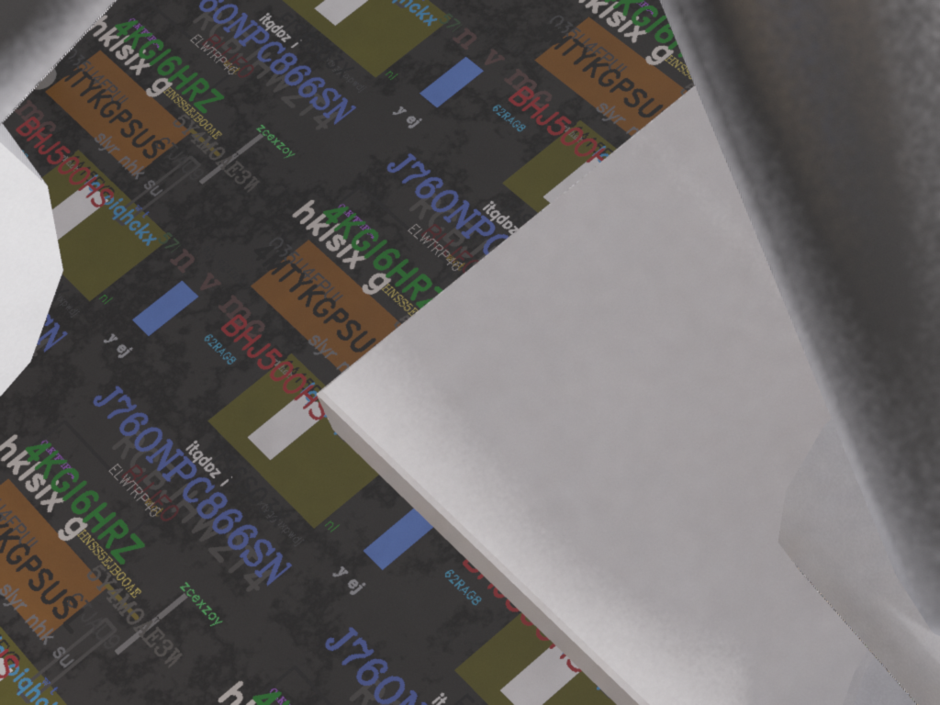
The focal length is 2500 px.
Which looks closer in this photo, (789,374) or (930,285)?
(930,285)

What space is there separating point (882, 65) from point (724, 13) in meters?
0.026

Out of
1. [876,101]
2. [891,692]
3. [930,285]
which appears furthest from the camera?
[891,692]

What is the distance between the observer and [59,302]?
2104mm

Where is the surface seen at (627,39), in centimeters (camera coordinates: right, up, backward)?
(13.4, 26.7, -213.7)

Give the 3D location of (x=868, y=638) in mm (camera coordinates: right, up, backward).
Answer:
(105, -75, -657)

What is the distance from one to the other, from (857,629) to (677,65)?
1.485 metres

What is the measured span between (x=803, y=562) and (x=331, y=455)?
1306mm

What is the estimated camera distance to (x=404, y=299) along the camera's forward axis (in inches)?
80.03

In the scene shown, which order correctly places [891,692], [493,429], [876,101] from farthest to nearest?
1. [493,429]
2. [891,692]
3. [876,101]

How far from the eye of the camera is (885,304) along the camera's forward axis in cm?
46.5

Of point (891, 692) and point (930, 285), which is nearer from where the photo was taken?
point (930, 285)

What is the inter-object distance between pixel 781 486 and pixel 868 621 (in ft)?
0.655

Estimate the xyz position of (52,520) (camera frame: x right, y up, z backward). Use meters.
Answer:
(-0.331, -0.133, -1.983)

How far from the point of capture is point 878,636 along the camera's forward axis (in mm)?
652

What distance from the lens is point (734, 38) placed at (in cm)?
40.4

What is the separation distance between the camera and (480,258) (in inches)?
80.33

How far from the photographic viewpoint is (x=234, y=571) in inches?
75.71

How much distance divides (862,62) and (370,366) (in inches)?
20.84

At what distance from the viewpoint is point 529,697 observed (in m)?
1.813

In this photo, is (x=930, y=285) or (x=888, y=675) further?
(x=888, y=675)

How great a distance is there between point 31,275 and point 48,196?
19 millimetres

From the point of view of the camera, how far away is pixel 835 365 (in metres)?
0.506
